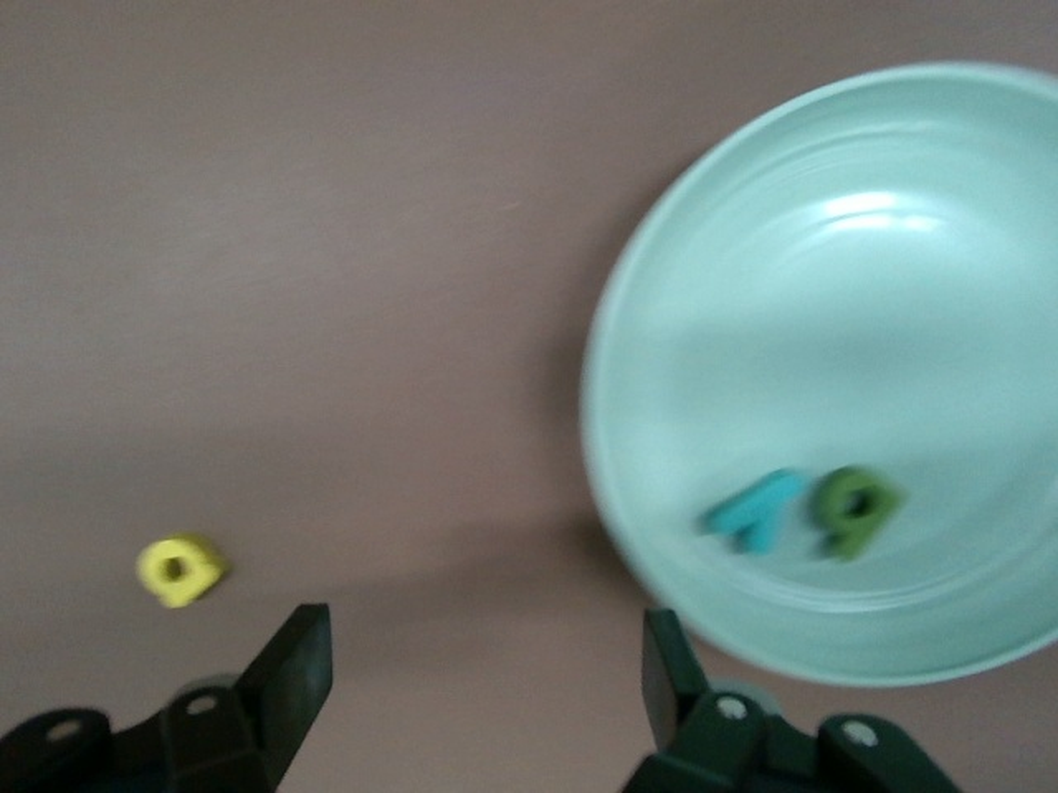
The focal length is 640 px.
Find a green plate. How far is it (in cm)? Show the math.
Position in the image: (926, 298)
Edges: (819, 90), (819, 681)
Size in the image = 681 - 90 = 591 px
True size ≈ 19.0 cm
Depth = focal length × true size / size in the image = 640 × 19.0 / 591 = 20.6 cm
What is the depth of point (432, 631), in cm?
25.1
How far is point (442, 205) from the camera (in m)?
0.22
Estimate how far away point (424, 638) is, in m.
0.25
